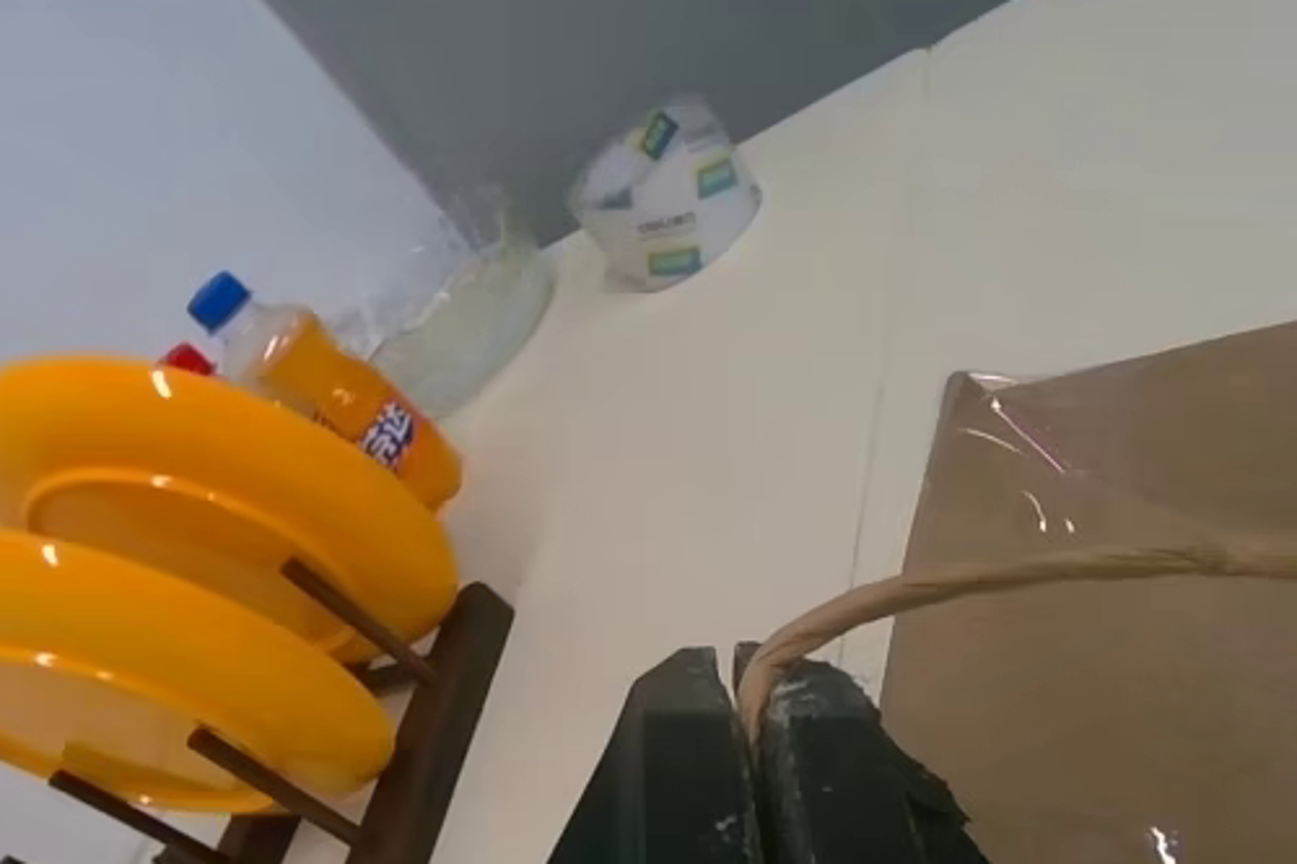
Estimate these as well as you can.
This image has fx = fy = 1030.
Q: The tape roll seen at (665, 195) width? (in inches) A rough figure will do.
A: 3in
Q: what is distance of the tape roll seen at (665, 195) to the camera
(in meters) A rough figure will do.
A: 0.52m
